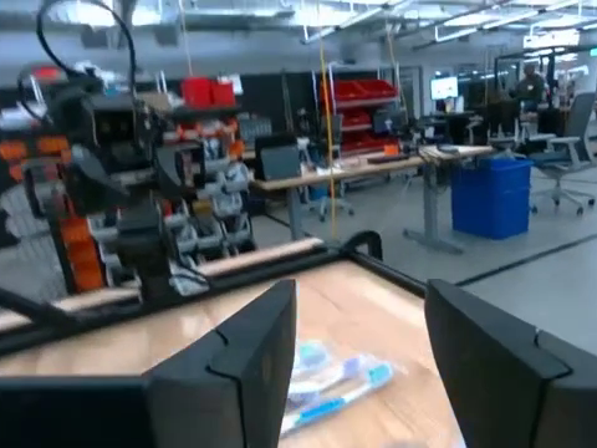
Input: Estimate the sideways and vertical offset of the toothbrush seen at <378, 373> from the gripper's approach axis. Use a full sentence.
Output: In the gripper's frame, pointing the fingers straight at the toothbrush seen at <378, 373> calls for a shift of 5.5 cm to the right and 26.8 cm down.
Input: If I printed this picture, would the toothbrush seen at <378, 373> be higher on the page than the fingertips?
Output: No.
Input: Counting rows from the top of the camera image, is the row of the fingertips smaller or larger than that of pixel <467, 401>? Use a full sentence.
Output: The row number is smaller for the fingertips.
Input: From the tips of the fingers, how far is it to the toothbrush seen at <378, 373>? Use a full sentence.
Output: The distance from the fingertips to the toothbrush seen at <378, 373> is 39.0 cm.
